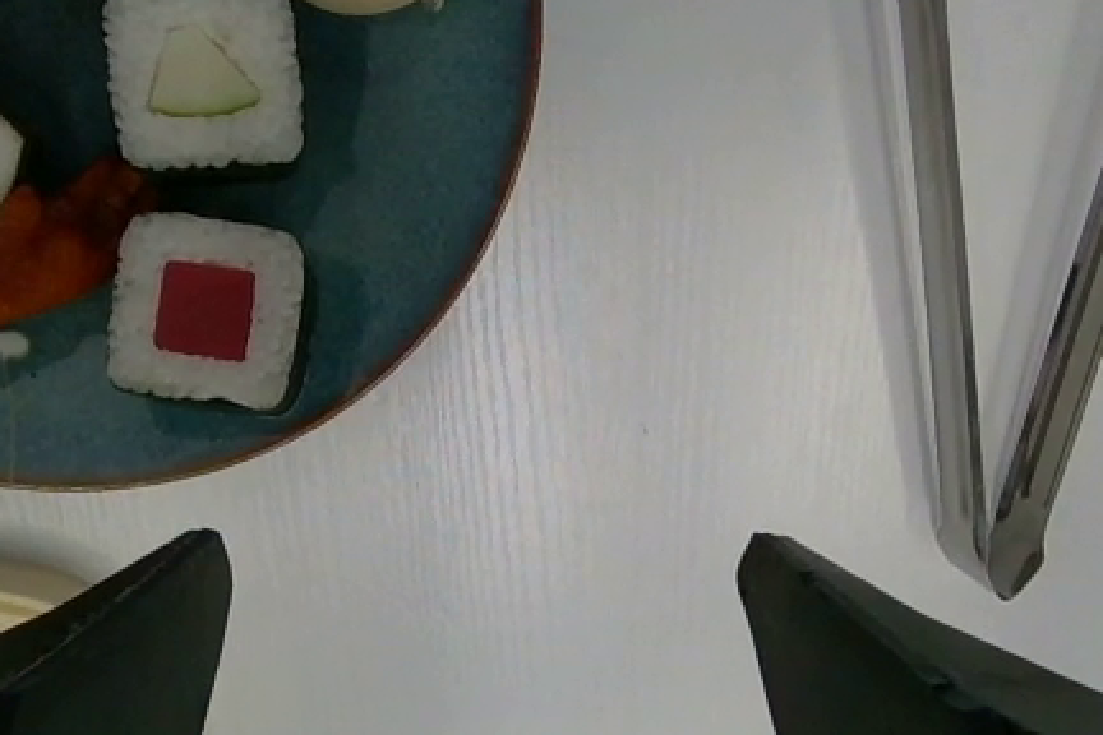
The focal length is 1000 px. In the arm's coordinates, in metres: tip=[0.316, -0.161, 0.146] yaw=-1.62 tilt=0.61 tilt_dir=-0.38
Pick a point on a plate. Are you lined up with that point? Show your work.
Plate: at (412, 116)
Spot straight below the gripper: (388, 359)
Offset right in the picture ≈ 0.004 m
Offset up in the picture ≈ 0.064 m
Picture right, in the arm's axes = (cos(yaw), sin(yaw)) = (cos(-1.62), sin(-1.62)) = (-0.049, -0.999)
Picture up, in the arm's axes = (-sin(yaw), cos(yaw)) = (0.999, -0.049)
Move = offset right * picture right + offset up * picture up = 0.004 * (-0.049, -0.999) + 0.064 * (0.999, -0.049) = (0.064, -0.007) m
New position = tip + move = (0.316, -0.161) + (0.064, -0.007) = (0.380, -0.168) m
Length of the move = sqrt(0.064^2 + (-0.007)^2) = 0.064 m
Lined up (within 0.02 m)? 0.064 >= 0.02, so no
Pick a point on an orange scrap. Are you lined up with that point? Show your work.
Orange scrap: at (42, 248)
Spot straight below the gripper: (388, 359)
Offset right in the picture ≈ -0.079 m
Offset up in the picture ≈ 0.035 m
Picture right, in the arm's axes = (cos(yaw), sin(yaw)) = (cos(-1.62), sin(-1.62)) = (-0.049, -0.999)
Picture up, in the arm's axes = (-sin(yaw), cos(yaw)) = (0.999, -0.049)
Move = offset right * picture right + offset up * picture up = -0.079 * (-0.049, -0.999) + 0.035 * (0.999, -0.049) = (0.039, 0.077) m
New position = tip + move = (0.316, -0.161) + (0.039, 0.077) = (0.355, -0.084) m
Length of the move = sqrt(0.039^2 + 0.077^2) = 0.086 m
Lined up (within 0.02 m)? 0.086 >= 0.02, so no
